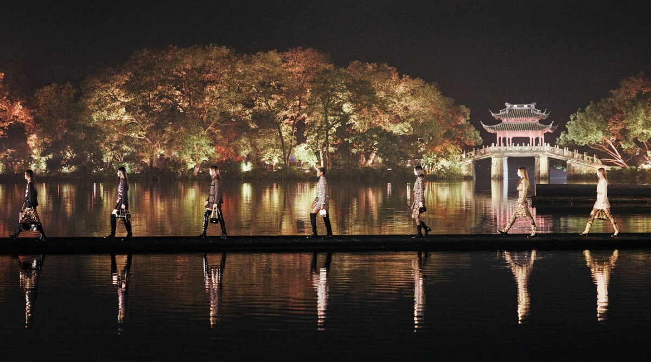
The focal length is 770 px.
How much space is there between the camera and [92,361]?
24.0 feet

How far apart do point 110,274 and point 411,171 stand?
6377 centimetres

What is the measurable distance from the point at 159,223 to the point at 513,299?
1422 centimetres

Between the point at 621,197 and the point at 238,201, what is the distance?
1712 cm

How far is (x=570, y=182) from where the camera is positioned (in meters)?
76.8

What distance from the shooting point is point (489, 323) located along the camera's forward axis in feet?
29.0

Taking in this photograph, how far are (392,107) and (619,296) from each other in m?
69.1

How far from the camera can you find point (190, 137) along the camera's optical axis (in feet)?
227

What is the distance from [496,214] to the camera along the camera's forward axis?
27641 mm

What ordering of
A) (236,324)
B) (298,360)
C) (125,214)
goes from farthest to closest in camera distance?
(125,214) > (236,324) > (298,360)

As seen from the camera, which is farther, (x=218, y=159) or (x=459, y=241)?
(x=218, y=159)

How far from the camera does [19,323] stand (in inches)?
344

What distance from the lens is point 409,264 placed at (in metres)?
13.6

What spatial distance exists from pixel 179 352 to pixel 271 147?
222 ft

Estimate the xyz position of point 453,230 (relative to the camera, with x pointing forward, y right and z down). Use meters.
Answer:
(20.45, 3.42, 1.33)

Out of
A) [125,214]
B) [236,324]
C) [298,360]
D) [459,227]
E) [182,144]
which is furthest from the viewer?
[182,144]

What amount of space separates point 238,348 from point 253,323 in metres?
1.06

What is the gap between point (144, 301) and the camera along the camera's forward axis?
395 inches

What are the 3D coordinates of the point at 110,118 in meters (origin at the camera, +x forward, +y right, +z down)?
(72.56, -20.37, -5.91)

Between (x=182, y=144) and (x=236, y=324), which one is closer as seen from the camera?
(x=236, y=324)

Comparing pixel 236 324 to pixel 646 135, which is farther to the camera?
pixel 646 135

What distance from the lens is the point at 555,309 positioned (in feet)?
31.5

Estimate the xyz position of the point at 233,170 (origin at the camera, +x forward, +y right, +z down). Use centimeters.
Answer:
(7462, -901, -106)
